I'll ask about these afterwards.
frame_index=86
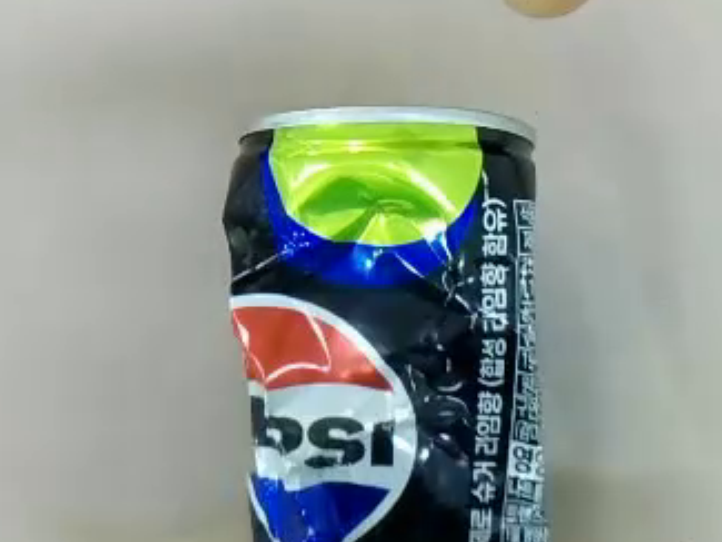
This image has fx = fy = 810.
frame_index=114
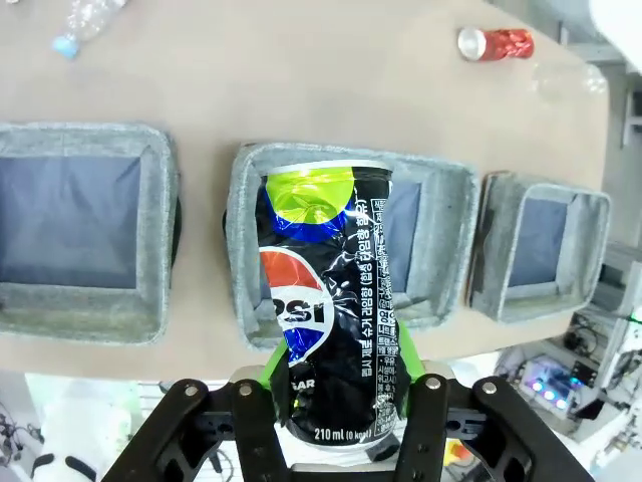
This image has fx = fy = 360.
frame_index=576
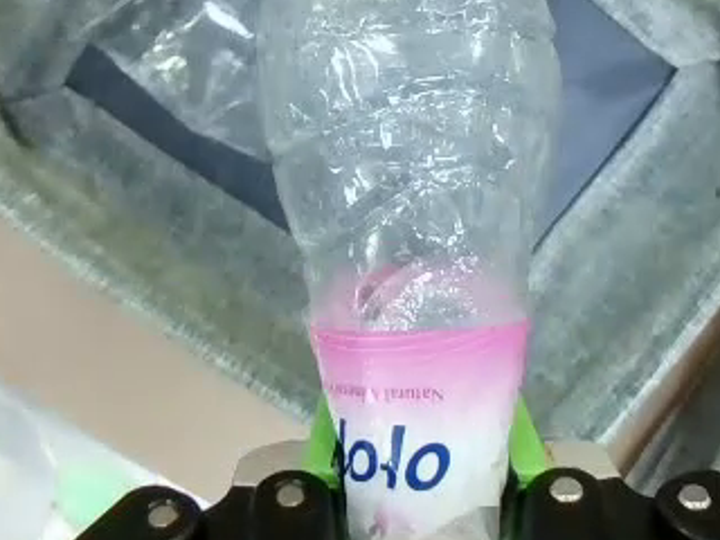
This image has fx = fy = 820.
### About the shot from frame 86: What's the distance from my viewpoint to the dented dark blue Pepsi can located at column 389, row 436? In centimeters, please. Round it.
12 centimeters

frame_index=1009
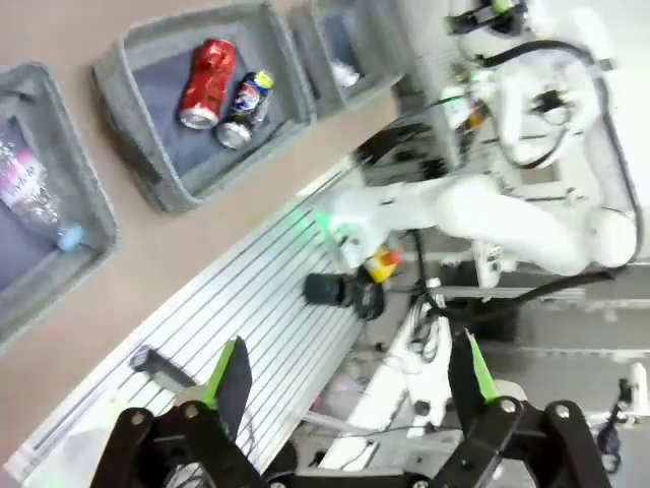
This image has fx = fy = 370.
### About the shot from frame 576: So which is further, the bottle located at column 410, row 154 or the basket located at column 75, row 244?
the basket

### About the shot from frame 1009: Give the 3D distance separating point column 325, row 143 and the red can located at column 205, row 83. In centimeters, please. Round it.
31 centimeters

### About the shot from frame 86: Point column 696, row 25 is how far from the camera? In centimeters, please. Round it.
16 centimeters

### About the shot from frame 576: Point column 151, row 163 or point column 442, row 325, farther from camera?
point column 151, row 163

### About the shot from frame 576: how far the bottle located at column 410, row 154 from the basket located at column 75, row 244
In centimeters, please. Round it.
20 centimeters

